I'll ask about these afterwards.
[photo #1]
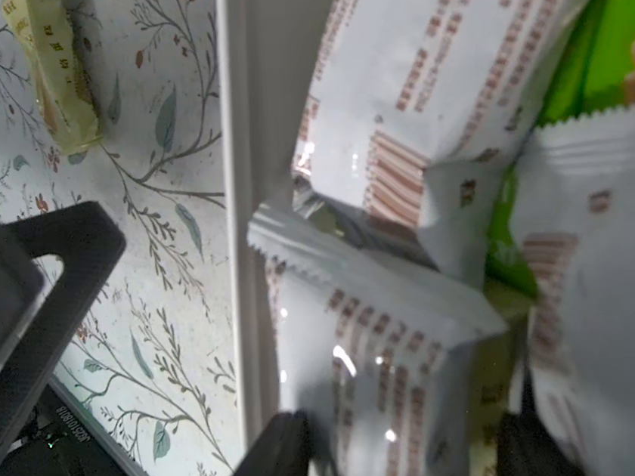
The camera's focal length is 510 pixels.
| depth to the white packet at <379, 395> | 0.080 m |
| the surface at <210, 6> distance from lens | 0.191 m |
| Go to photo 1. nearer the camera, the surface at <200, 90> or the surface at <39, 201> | the surface at <200, 90> |
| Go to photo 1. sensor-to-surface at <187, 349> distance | 0.272 m |
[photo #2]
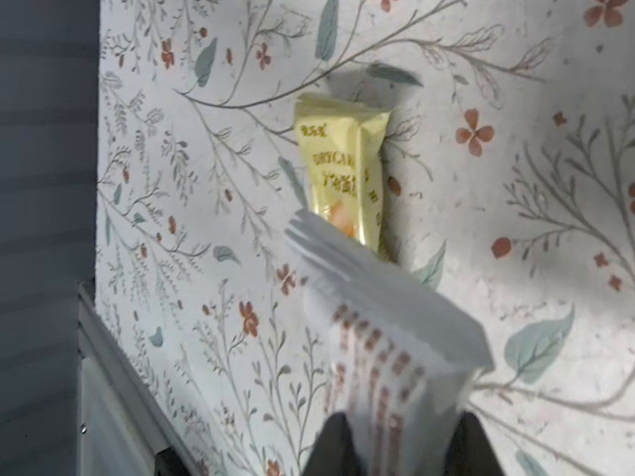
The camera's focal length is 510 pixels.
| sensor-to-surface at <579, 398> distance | 0.149 m |
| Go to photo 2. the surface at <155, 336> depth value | 0.413 m |
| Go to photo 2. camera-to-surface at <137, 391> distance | 0.457 m |
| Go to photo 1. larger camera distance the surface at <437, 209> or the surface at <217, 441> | the surface at <217, 441> |
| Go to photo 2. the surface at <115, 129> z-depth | 0.422 m |
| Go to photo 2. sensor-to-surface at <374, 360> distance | 0.084 m |
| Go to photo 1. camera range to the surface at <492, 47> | 0.071 m |
